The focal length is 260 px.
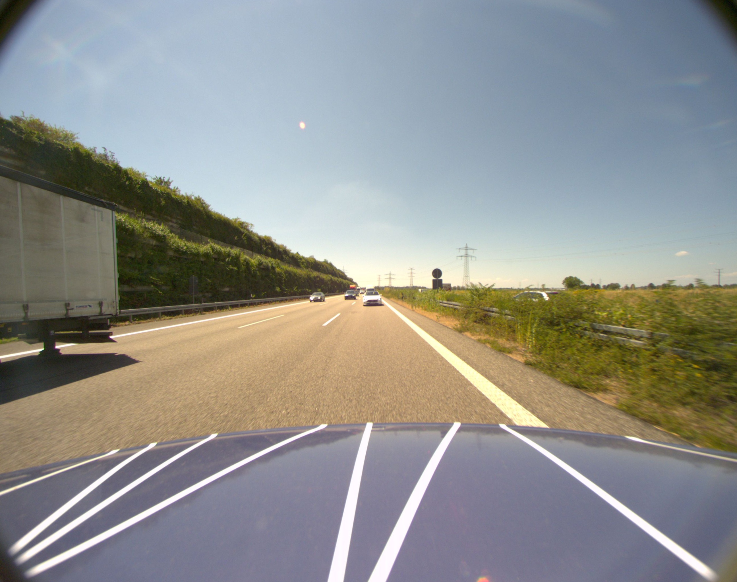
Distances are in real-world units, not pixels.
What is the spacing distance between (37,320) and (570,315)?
1098 centimetres

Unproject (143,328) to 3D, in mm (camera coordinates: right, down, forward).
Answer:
(-11430, 1747, 13044)

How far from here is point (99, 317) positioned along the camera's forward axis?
21.3 feet

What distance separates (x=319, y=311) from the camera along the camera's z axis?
20.6m

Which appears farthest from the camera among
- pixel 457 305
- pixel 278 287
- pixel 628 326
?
pixel 278 287

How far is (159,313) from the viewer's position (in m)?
15.9

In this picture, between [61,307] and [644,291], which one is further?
[644,291]

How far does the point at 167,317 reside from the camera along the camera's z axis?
63.5 feet

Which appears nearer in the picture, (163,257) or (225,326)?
(225,326)

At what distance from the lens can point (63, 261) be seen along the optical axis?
5.77m

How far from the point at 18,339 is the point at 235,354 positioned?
4.02 metres

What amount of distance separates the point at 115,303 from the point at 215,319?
10318 mm

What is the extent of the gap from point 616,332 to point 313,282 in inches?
2839

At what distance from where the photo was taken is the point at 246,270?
34967 mm

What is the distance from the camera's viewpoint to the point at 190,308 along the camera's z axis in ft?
61.3

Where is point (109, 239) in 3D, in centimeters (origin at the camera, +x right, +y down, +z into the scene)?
(-683, -141, 680)

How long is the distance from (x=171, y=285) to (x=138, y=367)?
1780 centimetres

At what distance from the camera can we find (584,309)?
5772mm

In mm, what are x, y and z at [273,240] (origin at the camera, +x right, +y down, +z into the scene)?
(-23179, -12900, 62226)

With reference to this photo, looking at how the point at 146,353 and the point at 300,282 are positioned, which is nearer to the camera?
the point at 146,353

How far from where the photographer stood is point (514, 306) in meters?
8.46

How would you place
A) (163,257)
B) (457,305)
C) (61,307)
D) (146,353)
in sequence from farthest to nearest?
(163,257) → (457,305) → (146,353) → (61,307)

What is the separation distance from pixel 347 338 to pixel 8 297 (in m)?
7.46
